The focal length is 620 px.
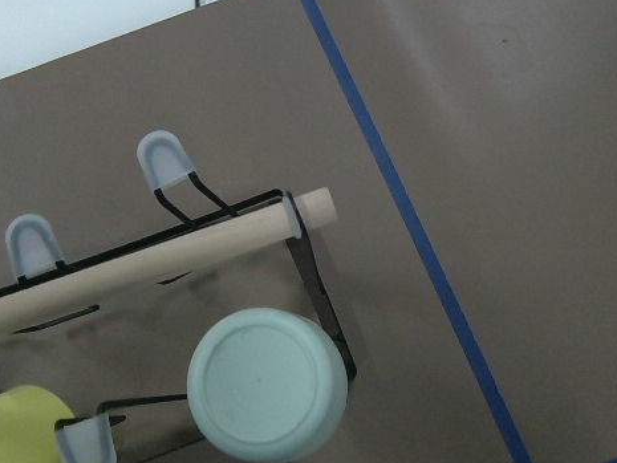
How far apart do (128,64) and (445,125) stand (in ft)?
0.772

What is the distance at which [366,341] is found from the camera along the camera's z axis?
39.8 cm

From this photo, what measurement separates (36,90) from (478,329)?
355 mm

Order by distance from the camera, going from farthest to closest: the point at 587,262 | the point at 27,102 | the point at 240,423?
the point at 27,102, the point at 587,262, the point at 240,423

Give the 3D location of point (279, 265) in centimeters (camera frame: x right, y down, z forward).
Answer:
(-1.9, 2.3, 41.1)

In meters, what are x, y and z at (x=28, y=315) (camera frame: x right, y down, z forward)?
(-0.104, 0.031, 0.231)

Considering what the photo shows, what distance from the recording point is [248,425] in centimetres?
23.6

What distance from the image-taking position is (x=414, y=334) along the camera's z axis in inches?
15.66

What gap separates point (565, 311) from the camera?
1.305 ft

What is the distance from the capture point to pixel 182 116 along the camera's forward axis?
0.442 m

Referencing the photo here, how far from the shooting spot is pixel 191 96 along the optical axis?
44.5 cm

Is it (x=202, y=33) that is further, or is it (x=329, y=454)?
(x=202, y=33)

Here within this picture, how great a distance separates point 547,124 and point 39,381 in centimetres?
38.2

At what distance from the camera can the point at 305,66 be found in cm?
44.7

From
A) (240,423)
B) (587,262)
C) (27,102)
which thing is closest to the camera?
(240,423)

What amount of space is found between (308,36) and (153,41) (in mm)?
116

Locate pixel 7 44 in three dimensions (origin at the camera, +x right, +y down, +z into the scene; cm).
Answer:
(-28.2, -17.5, 57.4)

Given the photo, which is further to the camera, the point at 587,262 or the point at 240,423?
the point at 587,262

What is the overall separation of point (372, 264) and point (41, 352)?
0.223 metres

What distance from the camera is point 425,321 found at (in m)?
0.399

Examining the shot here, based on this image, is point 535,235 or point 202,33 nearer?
point 535,235

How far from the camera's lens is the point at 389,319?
401 millimetres
